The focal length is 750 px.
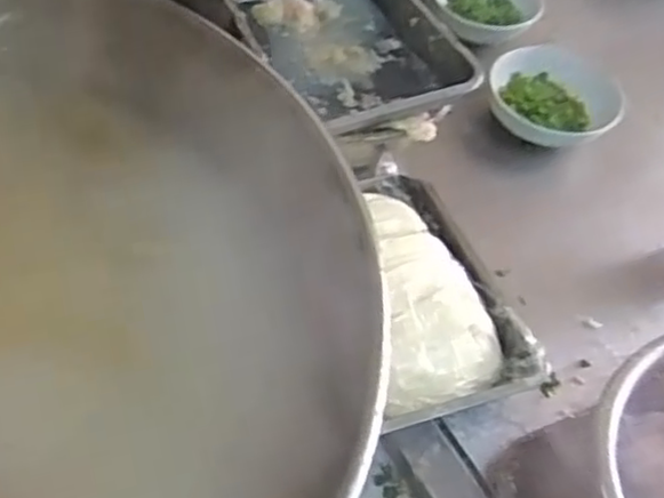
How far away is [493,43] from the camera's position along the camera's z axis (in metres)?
1.32

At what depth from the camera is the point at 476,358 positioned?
920 millimetres

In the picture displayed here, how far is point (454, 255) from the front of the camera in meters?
1.00

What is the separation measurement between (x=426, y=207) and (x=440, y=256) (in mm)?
117

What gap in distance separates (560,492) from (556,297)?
49.0cm

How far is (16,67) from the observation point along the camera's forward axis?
0.84 m

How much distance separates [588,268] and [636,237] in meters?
0.08

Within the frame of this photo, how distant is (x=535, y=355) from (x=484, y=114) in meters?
0.43

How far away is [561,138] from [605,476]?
0.58 m

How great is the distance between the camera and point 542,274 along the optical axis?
1241mm

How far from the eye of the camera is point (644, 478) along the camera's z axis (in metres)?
0.76

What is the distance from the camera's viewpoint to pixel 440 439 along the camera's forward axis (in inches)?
35.66

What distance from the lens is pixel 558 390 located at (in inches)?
38.66

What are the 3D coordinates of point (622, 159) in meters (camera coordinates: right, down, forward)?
(0.392, -0.124, 1.161)

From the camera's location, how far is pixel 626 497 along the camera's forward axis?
0.74 meters

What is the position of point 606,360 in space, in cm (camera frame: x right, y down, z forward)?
(32.2, 13.7, 99.9)

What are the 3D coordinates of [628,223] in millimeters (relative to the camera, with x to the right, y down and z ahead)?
(403, -35, 1170)
